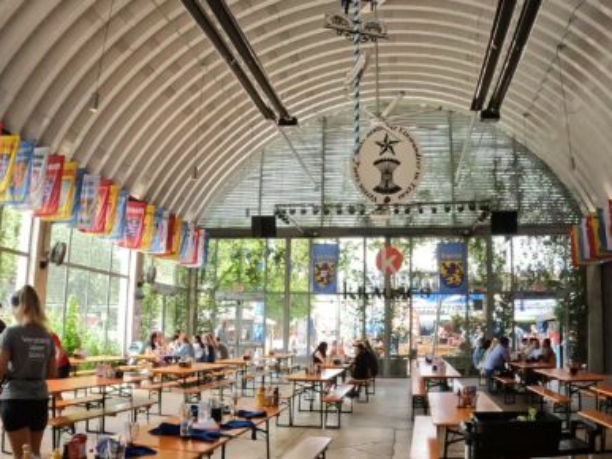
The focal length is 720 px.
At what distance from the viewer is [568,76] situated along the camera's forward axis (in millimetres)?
16052

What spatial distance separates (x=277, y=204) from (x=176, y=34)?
8.65m

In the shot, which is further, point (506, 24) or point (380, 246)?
point (380, 246)

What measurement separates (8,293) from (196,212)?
865 centimetres

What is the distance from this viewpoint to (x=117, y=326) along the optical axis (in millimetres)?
20177

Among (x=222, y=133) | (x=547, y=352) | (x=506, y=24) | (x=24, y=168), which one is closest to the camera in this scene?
(x=506, y=24)

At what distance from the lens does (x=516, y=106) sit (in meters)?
19.6

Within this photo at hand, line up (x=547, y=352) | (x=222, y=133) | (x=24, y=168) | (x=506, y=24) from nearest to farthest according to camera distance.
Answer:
(x=506, y=24) → (x=24, y=168) → (x=547, y=352) → (x=222, y=133)

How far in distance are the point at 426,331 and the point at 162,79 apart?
1125 centimetres

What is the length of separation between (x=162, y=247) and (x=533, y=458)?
16939 mm

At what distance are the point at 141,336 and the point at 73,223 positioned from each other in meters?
7.00

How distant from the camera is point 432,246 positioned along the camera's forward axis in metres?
22.7

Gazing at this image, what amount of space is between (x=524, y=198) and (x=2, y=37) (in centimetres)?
1558

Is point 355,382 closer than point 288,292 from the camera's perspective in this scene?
Yes

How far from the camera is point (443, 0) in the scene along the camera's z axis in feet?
50.7

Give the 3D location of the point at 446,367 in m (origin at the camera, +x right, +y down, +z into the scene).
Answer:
(2.99, 2.94, 15.25)

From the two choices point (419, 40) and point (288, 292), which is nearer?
point (419, 40)

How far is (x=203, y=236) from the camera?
23058 mm

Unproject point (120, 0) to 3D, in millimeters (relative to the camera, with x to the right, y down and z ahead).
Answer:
(-3301, -4080, 12932)

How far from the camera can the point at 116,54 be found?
14.2m

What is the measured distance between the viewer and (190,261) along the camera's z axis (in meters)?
22.0

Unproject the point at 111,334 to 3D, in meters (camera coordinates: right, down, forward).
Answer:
(-5.31, 2.87, 19.79)

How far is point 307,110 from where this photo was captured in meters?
20.6
